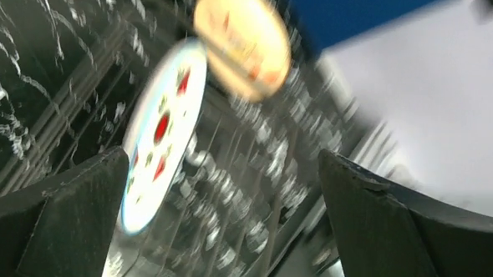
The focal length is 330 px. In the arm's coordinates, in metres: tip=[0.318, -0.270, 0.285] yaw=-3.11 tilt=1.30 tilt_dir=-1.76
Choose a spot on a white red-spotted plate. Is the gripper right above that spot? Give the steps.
White red-spotted plate: pixel (161, 127)
Going straight down, the gripper lands at: (73, 199)
Error right in the picture ≈ 0.058 m
Error up in the picture ≈ 0.073 m
Picture right, in the arm's axes = (cos(yaw), sin(yaw)) = (cos(-3.11), sin(-3.11)) = (-1.000, -0.032)
Picture up, in the arm's axes = (-sin(yaw), cos(yaw)) = (0.032, -1.000)
Move = error right × picture right + error up × picture up = 0.058 × (-1.000, -0.032) + 0.073 × (0.032, -1.000) = (-0.056, -0.075) m
Goal = tip + move = (0.318, -0.270) + (-0.056, -0.075) = (0.262, -0.345) m
Length of the move = √((-0.056)² + (-0.075)²) = 0.094 m
Lined up (within 0.02 m)? 0.094 ≥ 0.02, so no
